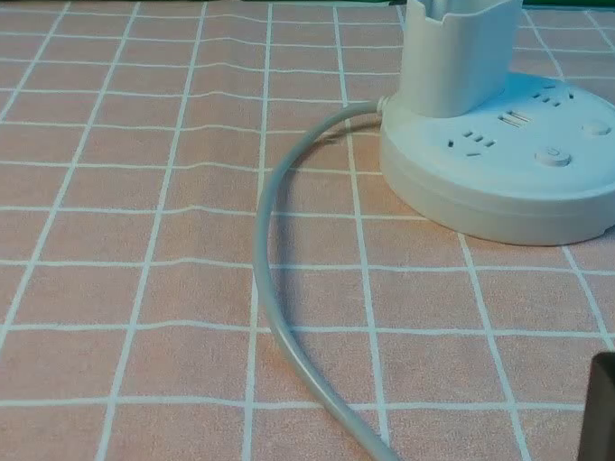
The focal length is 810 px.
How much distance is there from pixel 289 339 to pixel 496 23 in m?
0.189

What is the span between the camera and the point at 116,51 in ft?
1.753

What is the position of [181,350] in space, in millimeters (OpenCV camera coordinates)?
(-49, 47, 322)

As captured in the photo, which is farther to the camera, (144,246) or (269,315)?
(144,246)

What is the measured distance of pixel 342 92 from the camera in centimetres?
50.0

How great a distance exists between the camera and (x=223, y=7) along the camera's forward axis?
23.70 inches

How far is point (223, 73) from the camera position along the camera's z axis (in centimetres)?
51.5

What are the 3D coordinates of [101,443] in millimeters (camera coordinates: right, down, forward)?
(-70, 73, 286)

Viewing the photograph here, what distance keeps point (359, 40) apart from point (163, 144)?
0.612 ft

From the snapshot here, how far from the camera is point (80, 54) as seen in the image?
530mm

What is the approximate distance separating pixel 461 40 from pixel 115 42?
260 mm

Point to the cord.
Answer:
(263, 271)

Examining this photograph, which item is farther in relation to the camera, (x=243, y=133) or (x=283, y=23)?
(x=283, y=23)

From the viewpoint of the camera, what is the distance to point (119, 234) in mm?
380

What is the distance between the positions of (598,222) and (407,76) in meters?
0.119

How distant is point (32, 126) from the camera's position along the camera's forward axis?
455 mm

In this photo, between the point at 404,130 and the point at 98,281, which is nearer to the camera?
the point at 98,281

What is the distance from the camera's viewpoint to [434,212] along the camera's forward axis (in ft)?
1.274
